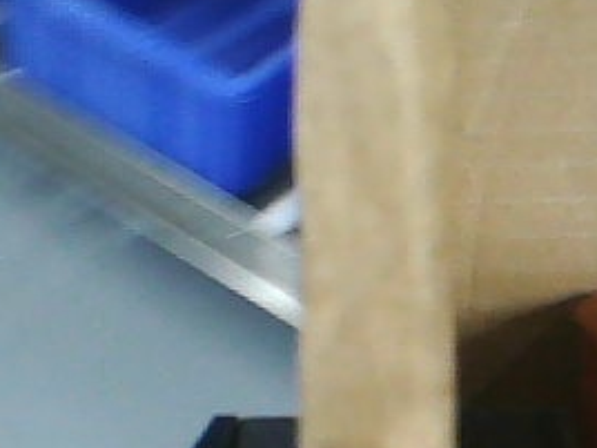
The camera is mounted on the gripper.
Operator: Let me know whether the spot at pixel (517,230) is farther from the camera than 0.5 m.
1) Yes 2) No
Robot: 2) No
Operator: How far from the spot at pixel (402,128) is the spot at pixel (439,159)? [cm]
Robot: 0.4 cm
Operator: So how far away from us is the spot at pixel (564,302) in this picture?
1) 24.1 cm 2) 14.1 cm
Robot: 1) 24.1 cm
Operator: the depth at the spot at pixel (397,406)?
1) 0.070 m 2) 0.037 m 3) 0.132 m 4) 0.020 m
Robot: 1) 0.070 m
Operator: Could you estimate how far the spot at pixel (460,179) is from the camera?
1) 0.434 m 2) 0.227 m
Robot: 2) 0.227 m
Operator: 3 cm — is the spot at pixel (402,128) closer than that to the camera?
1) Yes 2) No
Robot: 2) No
